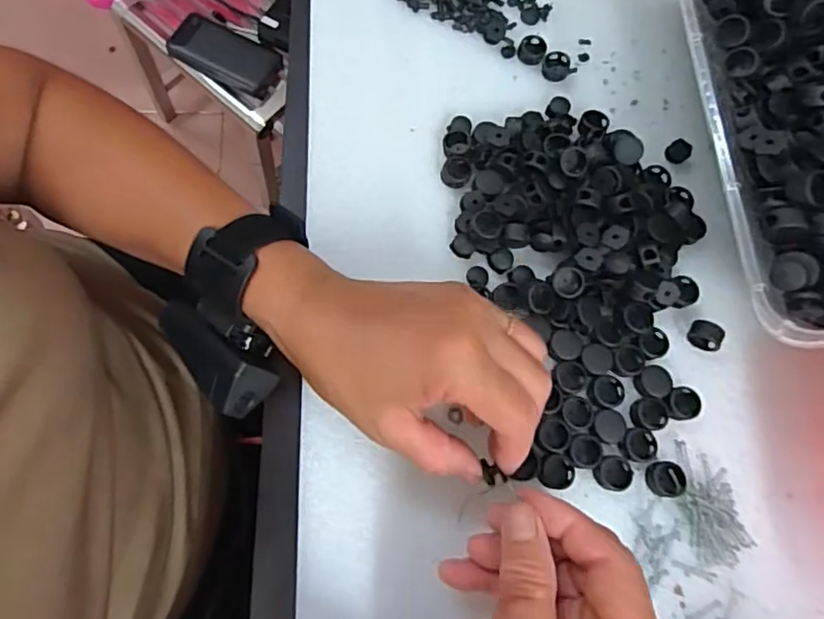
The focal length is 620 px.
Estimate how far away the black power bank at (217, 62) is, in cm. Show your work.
Endpoints: (178, 27), (276, 85)
Real size ≈ 16.5 cm
Apparent size = √((276 − 178)² + (85 − 27)²) = 114 px
Depth = focal length × real size ÷ apparent size = 620 × 16.5 ÷ 114 = 89.7 cm
